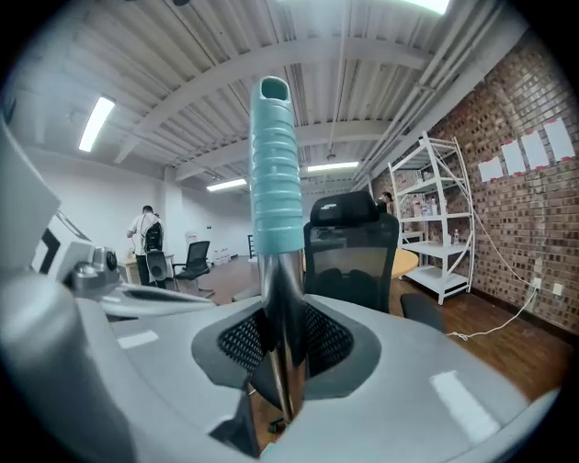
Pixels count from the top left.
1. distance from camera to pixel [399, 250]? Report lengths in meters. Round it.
1.1
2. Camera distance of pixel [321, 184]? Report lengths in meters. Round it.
5.4
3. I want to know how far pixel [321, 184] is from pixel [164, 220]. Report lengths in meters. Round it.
5.4
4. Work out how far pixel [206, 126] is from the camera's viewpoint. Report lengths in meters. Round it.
1.9
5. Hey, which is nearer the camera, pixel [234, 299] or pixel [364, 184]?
pixel [234, 299]
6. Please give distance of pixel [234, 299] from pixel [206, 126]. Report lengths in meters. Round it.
2.9
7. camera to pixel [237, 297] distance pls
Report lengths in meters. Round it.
0.5
